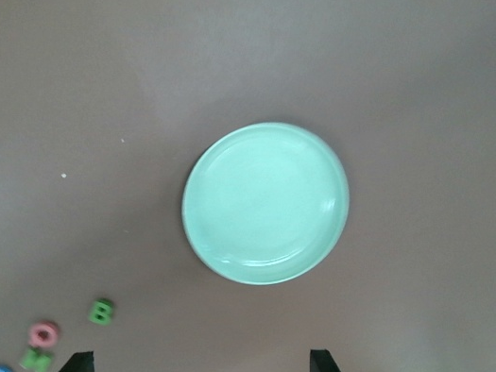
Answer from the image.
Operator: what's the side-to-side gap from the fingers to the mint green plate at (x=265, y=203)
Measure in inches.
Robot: 2.4 inches right.
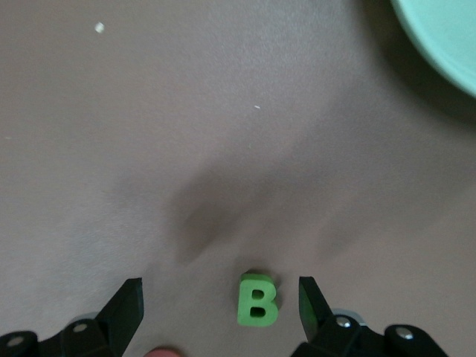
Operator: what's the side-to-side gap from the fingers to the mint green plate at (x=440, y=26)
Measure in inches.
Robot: 4.6 inches right.
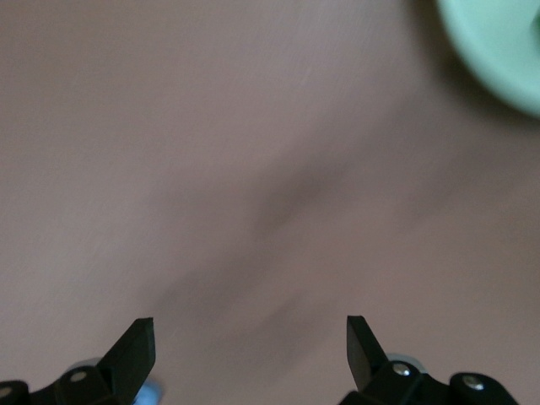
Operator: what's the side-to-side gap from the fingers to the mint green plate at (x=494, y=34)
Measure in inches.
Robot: 5.6 inches right.
